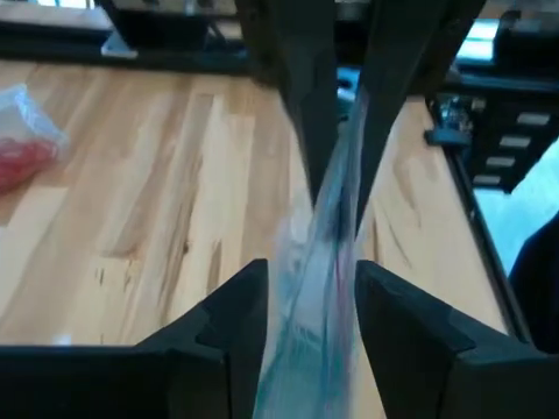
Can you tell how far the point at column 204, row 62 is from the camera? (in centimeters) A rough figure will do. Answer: It's 52 centimeters away.
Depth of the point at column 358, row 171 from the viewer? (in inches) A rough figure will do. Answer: About 4 inches from the camera.
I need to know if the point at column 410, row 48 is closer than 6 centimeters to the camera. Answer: No
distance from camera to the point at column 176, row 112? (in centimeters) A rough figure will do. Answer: Around 47 centimeters.
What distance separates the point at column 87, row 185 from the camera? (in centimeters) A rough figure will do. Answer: That's 39 centimeters.
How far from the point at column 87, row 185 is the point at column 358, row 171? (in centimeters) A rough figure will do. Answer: roughly 36 centimeters
